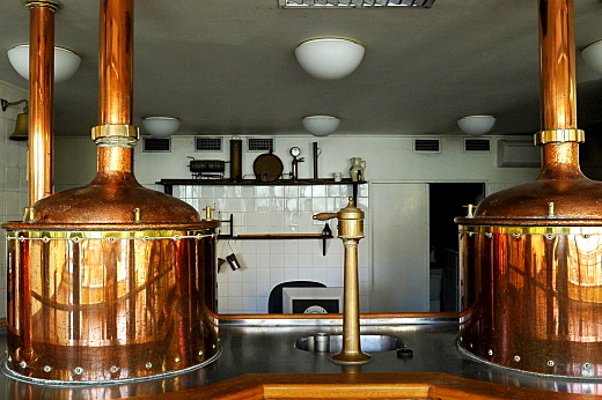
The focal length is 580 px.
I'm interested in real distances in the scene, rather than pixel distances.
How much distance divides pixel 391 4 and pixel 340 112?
2.62 meters

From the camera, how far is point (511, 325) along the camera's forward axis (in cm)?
185

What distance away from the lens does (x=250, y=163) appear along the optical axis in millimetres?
6371

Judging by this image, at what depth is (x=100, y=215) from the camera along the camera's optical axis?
1774 millimetres

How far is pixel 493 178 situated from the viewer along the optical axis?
6.58 m

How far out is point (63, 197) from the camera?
6.12ft

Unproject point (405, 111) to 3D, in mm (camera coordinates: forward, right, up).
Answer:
(5112, 916, 773)

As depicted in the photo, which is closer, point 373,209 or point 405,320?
point 405,320

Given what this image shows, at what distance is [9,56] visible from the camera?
293 cm

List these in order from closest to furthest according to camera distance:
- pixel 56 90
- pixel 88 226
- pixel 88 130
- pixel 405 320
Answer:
1. pixel 88 226
2. pixel 405 320
3. pixel 56 90
4. pixel 88 130

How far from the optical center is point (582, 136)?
6.83 ft

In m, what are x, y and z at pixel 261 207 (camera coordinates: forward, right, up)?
(6.40, -0.44, -0.08)

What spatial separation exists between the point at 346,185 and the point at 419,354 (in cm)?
434

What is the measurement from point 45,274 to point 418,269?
522cm

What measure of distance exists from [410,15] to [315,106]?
2.22 metres

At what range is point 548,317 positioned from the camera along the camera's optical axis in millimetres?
1779

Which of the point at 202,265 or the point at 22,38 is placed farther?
the point at 22,38

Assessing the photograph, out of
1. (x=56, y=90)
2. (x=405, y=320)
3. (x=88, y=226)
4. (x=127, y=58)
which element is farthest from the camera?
(x=56, y=90)

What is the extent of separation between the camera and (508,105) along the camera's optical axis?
4826 mm

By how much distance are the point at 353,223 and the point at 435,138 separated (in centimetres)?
483

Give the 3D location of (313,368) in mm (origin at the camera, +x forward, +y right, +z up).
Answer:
(1934, 40, -559)

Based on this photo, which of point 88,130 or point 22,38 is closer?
point 22,38

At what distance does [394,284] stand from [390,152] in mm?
1479
